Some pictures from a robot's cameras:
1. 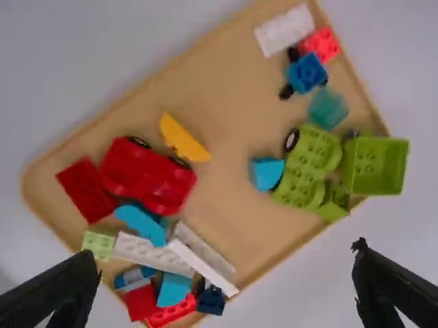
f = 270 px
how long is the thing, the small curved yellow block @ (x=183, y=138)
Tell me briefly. About 6 cm.
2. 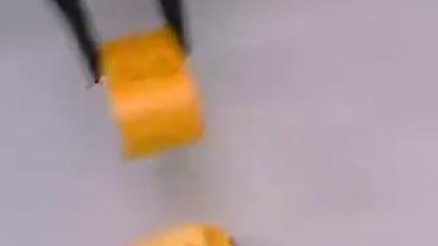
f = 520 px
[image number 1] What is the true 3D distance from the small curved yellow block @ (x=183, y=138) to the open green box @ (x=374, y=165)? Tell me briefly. I get 22 cm.
